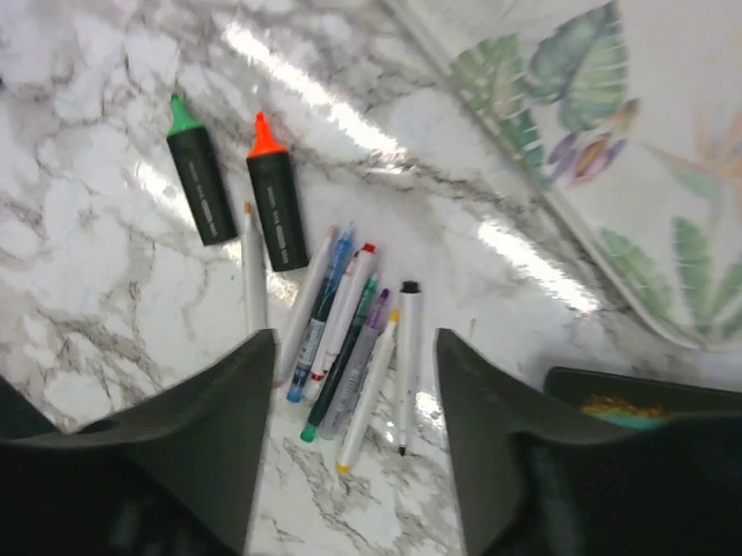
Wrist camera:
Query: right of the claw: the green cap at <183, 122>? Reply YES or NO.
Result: NO.
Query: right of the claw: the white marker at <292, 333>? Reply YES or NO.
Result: NO.
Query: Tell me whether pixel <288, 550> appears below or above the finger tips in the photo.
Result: Below.
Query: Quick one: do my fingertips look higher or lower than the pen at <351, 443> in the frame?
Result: Higher.
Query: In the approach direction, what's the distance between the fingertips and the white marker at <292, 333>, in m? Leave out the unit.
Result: 0.081
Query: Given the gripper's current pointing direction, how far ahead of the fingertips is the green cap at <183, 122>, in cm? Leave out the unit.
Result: 17.8
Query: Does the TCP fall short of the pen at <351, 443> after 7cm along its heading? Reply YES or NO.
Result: NO.
